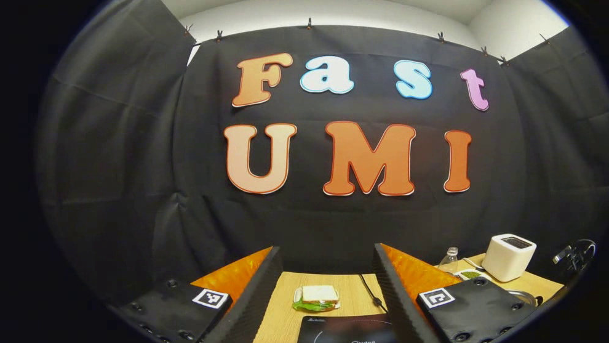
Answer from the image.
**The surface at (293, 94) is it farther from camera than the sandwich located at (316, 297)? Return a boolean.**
true

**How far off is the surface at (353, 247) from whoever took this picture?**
660 mm

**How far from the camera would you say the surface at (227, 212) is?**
744 mm

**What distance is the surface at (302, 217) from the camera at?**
693 mm

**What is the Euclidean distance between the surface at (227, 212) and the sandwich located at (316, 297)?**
509 mm

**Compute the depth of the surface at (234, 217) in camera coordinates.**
737 mm

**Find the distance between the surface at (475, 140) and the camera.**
601 mm

